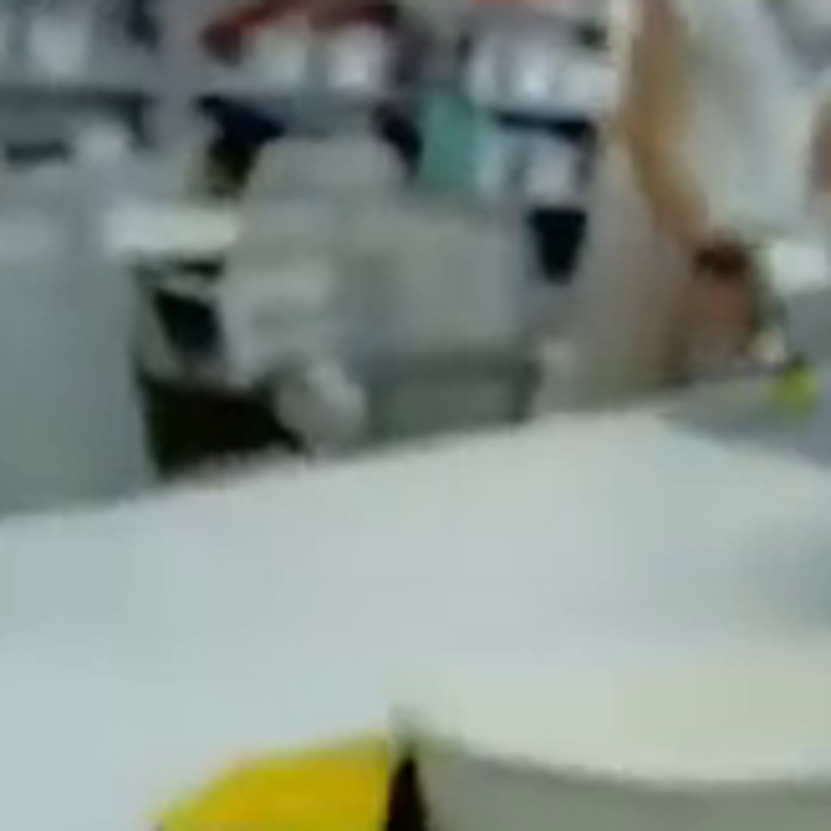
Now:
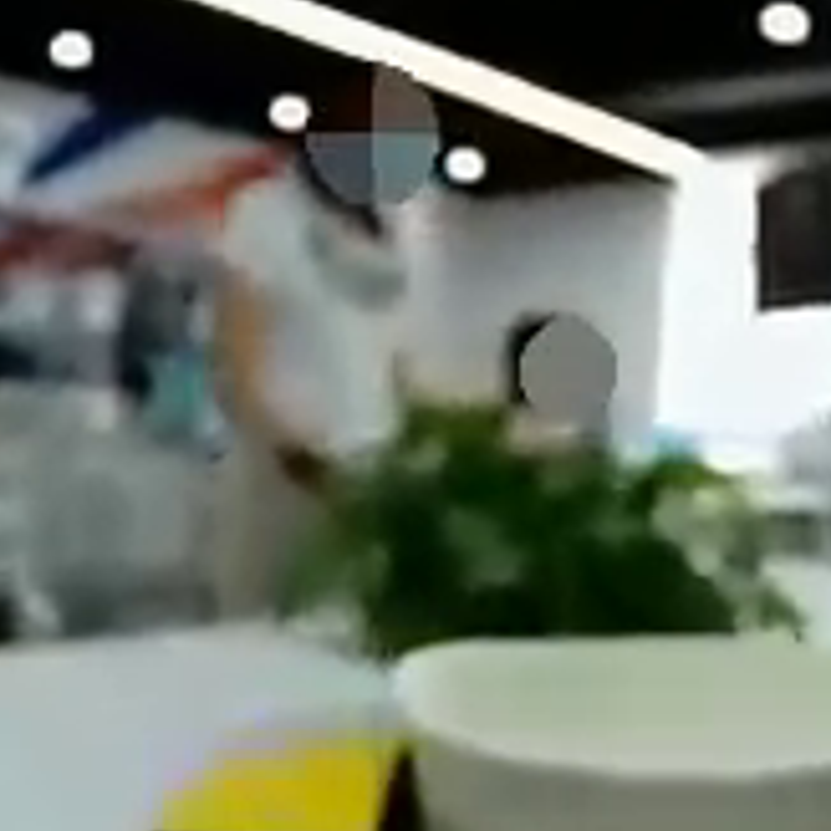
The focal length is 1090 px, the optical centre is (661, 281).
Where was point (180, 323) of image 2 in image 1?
[455, 78]
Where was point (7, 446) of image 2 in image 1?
[284, 211]
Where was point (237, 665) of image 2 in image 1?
[647, 464]
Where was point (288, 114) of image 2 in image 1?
out of view
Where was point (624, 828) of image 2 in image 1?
moved
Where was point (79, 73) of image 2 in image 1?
out of view
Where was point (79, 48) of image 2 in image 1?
out of view
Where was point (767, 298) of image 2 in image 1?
out of view
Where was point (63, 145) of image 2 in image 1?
out of view
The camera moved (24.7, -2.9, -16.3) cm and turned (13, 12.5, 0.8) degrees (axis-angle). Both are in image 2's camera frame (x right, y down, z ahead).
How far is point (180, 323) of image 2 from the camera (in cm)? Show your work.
Same point in image 1: (455, 78)
Lens distortion: too large to triangulate
Depth by eye ≈ 428.8 cm
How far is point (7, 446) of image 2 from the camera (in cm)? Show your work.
Same point in image 1: (284, 211)
Lens distortion: too large to triangulate
Depth by eye ≈ 229.1 cm
